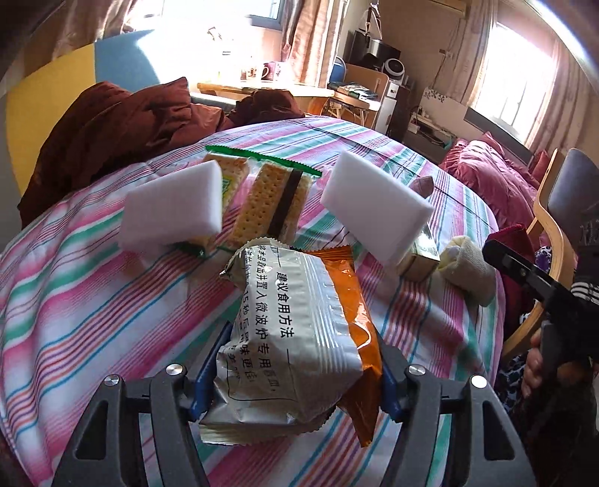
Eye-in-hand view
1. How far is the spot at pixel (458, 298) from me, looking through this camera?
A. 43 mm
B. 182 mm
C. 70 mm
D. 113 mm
B.
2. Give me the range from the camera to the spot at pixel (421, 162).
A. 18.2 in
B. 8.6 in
A.
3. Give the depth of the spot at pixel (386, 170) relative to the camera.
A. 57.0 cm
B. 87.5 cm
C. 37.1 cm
C.
